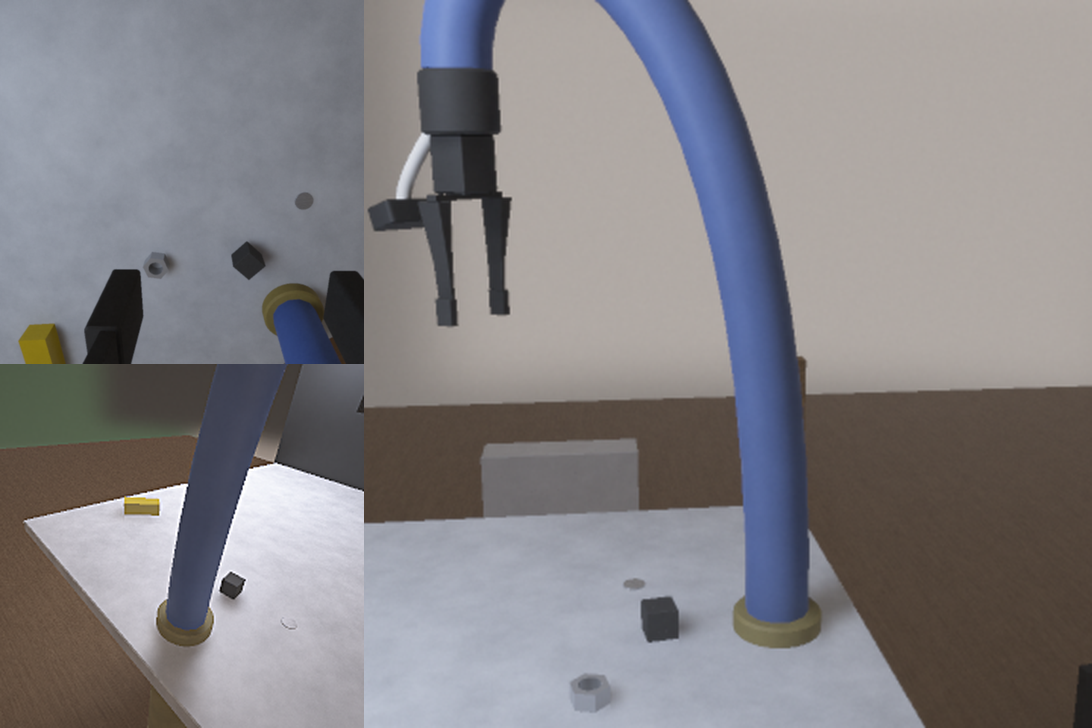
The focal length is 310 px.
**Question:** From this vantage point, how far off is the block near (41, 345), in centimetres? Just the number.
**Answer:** 48.4

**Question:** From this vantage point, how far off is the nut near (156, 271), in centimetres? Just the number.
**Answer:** 45.8

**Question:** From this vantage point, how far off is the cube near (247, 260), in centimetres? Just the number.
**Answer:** 41.7

